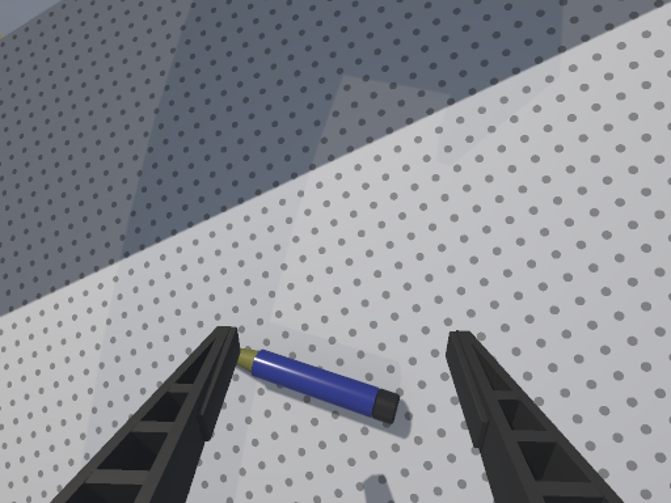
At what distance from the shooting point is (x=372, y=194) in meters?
0.23

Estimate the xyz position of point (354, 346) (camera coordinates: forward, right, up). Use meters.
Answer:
(0.217, 0.010, -0.052)

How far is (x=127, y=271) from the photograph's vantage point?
259mm

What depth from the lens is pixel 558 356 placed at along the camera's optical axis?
19.3 cm

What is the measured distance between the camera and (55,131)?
29.2 cm

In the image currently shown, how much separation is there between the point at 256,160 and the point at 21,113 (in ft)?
0.67

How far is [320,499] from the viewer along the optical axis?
210mm

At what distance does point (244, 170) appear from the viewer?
0.817ft

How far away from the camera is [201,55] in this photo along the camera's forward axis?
27.0 centimetres

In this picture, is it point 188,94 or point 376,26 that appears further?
point 188,94

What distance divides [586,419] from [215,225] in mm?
224

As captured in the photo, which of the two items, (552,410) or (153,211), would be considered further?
(153,211)

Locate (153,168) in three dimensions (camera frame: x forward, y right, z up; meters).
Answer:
(0.266, -0.122, 0.056)

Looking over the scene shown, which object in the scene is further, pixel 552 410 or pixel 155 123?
pixel 155 123

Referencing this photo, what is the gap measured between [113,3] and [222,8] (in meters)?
0.09

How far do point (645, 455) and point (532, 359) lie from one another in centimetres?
6.0

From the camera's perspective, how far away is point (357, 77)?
239 millimetres
